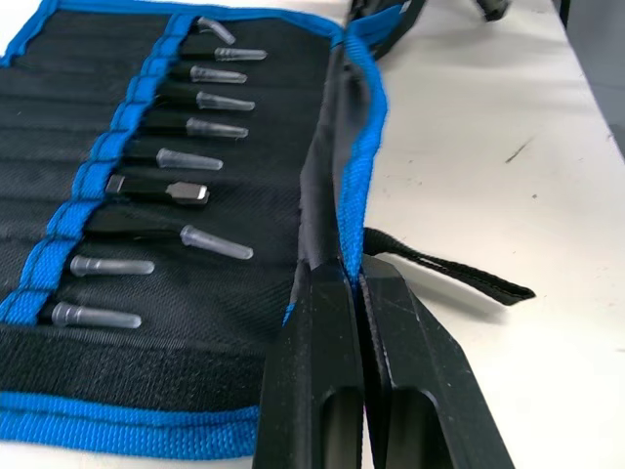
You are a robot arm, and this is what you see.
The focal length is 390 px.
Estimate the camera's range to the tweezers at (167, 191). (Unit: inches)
5.6 in.
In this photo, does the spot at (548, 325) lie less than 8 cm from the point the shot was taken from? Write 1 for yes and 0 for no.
0
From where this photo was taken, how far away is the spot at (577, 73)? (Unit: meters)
0.206 m.
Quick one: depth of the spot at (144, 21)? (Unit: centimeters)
21.7 cm.
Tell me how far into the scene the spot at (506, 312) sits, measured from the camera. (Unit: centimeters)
12.6 cm.
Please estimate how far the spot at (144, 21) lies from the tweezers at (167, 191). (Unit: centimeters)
13.7 cm.
